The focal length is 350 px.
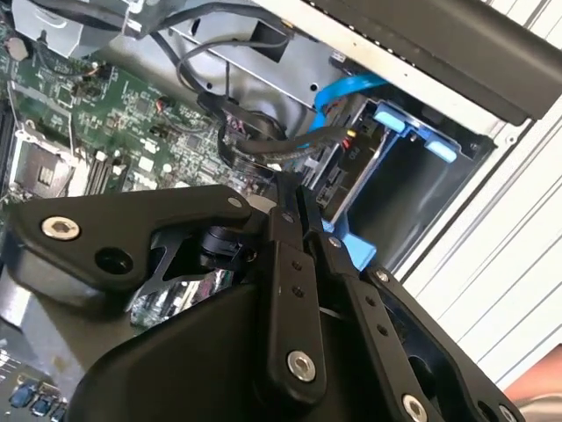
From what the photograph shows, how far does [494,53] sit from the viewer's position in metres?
0.156

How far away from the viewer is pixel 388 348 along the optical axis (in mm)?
78

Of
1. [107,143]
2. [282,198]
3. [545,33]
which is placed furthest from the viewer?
[107,143]

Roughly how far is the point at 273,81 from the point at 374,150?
0.089 meters

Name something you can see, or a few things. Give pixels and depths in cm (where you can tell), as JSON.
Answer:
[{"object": "thin blue cable", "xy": [350, 89]}, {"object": "connector", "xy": [350, 147], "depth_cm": 19.1}, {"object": "disk", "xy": [350, 171], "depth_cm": 20.1}]

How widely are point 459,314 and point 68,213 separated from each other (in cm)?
42.8

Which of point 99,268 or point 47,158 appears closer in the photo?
point 99,268

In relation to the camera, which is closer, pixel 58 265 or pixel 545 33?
pixel 58 265

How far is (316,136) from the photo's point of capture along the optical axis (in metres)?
0.180

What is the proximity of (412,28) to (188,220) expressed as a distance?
13.3 centimetres

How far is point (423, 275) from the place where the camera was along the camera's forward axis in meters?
0.388

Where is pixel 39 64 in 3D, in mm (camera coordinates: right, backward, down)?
(-235, -335, -141)

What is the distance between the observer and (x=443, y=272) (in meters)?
0.383

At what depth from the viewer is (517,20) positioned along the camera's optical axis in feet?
0.955

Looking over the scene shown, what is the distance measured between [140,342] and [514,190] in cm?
37.9

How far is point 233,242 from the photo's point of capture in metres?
0.112

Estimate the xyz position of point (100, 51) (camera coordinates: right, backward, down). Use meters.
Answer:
(-0.174, -0.334, -0.153)

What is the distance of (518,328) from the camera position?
0.396 metres
